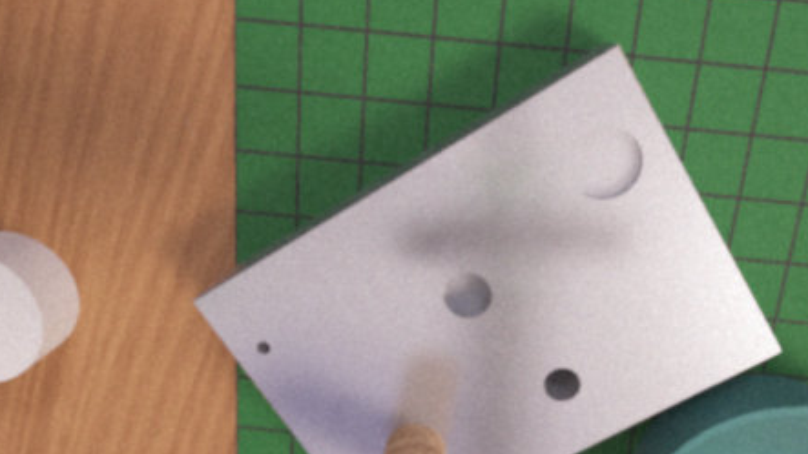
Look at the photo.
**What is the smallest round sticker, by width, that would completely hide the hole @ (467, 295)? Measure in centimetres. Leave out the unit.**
1.5

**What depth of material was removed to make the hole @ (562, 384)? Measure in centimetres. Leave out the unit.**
1.8

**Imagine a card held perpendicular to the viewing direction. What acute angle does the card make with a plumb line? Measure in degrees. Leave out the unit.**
72

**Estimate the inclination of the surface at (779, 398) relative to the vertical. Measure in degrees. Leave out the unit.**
9

